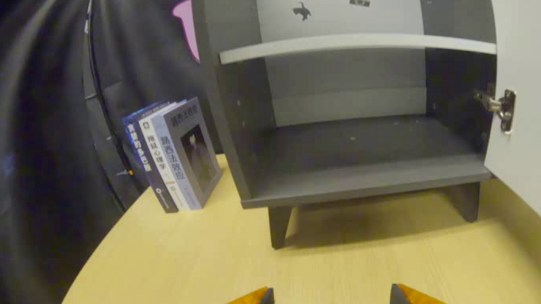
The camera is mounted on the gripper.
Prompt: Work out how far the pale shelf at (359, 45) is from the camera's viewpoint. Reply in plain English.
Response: The pale shelf at (359, 45) has a depth from the camera of 0.247 m.

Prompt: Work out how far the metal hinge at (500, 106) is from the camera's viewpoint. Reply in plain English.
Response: The metal hinge at (500, 106) has a depth from the camera of 0.221 m.

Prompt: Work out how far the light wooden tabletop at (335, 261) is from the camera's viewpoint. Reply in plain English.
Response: The light wooden tabletop at (335, 261) has a depth from the camera of 0.346 m.

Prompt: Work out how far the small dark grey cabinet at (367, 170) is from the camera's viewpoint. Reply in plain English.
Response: The small dark grey cabinet at (367, 170) has a depth from the camera of 0.330 m.

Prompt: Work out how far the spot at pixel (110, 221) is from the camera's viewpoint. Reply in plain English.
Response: The spot at pixel (110, 221) has a depth from the camera of 0.858 m.

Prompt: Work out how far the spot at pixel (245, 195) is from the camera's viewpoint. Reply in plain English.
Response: The spot at pixel (245, 195) has a depth from the camera of 0.327 m.

